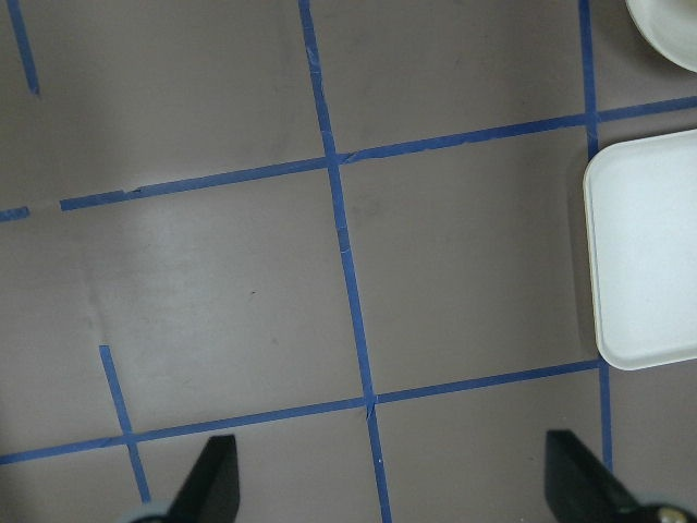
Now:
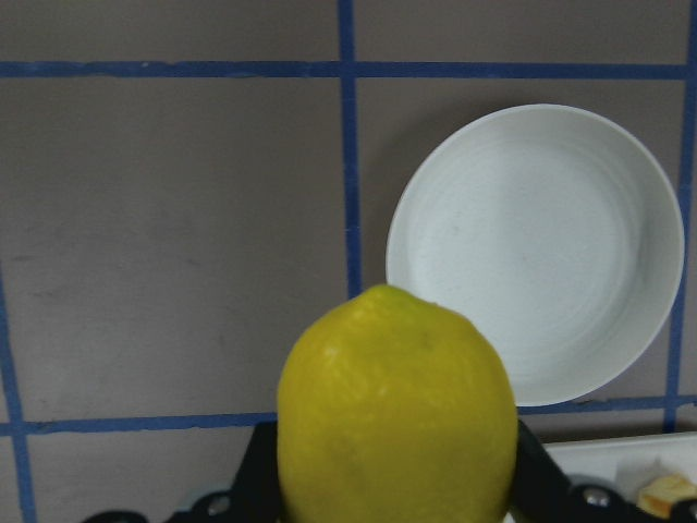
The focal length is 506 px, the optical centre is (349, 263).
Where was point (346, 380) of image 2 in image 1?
out of view
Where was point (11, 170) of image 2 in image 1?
out of view
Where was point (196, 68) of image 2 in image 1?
out of view
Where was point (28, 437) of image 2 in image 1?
[340, 168]
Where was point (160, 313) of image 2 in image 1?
[435, 48]
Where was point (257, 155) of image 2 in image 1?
out of view
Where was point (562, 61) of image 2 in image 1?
out of view
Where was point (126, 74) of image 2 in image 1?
out of view
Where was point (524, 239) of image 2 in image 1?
out of view
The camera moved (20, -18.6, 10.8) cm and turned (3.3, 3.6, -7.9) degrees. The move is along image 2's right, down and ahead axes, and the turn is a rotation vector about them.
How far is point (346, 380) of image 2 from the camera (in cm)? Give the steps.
Match in image 1: out of view, so can't triangulate
Depth by eye ≈ 12.7 cm
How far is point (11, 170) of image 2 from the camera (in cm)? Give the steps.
Match in image 1: out of view, so can't triangulate
Depth by eye ≈ 32.4 cm
